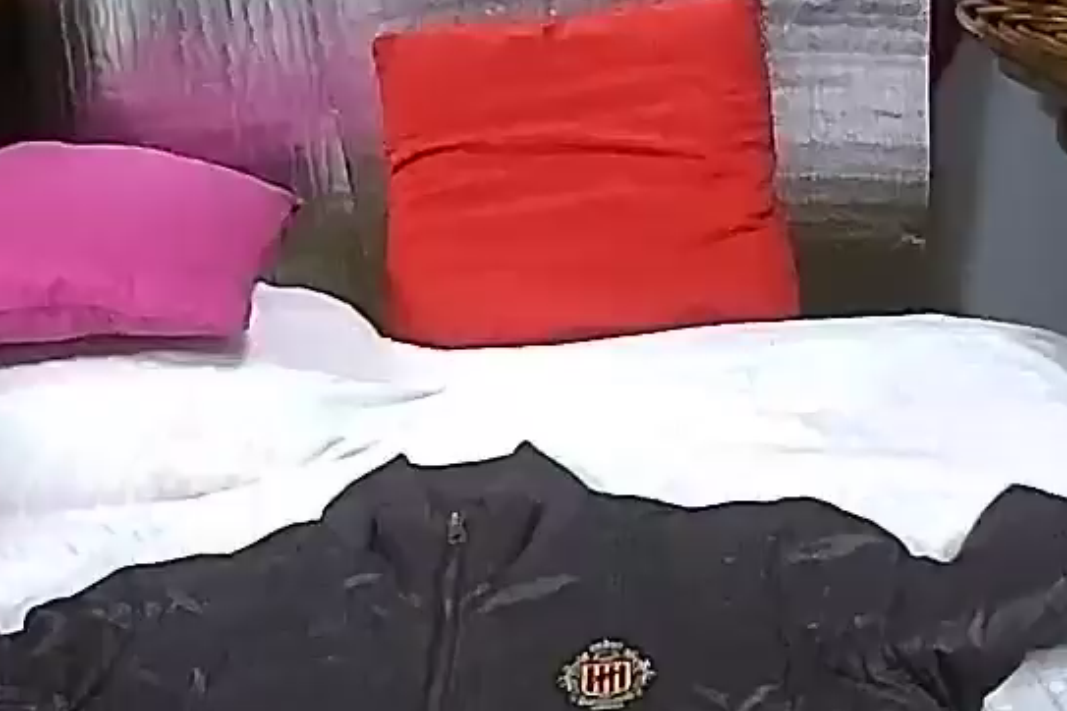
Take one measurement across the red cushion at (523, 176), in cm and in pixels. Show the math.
Real size ≈ 39.3 cm
Edges: (387, 190), (772, 151)
Size in pixels = √((772 − 387)² + (190 − 151)²) = 387 px
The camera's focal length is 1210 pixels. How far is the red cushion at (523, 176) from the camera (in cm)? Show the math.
Distance = focal length × real size ÷ size in pixels = 1210 × 39.3 ÷ 387 = 122.9 cm
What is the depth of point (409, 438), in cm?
92.8
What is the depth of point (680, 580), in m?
0.678
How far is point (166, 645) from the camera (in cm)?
67.7
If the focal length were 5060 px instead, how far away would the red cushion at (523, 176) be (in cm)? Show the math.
Distance = focal length × real size ÷ size in pixels = 5060 × 39.3 ÷ 387 = 513.8 cm
